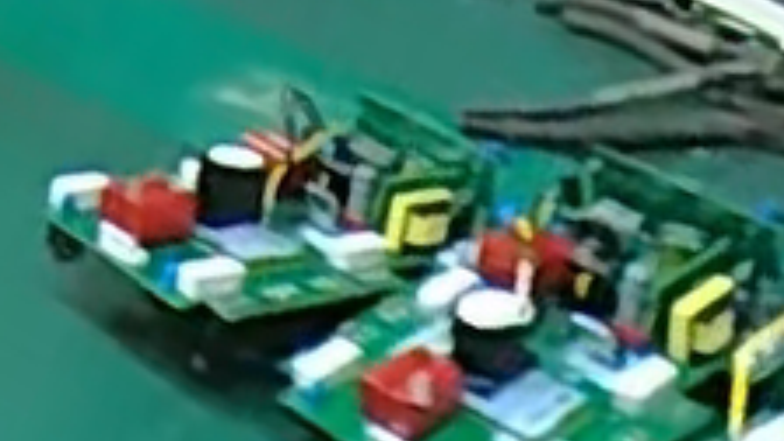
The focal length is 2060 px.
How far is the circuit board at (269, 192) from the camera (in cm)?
77.2
